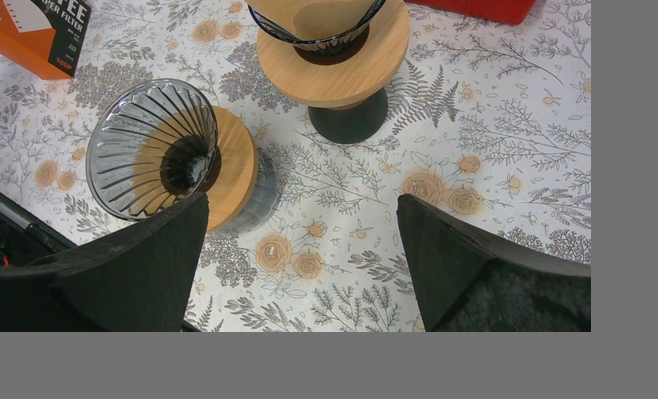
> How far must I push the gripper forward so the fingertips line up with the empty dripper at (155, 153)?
Approx. 4.4 in.
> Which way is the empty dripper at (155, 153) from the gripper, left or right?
Left.
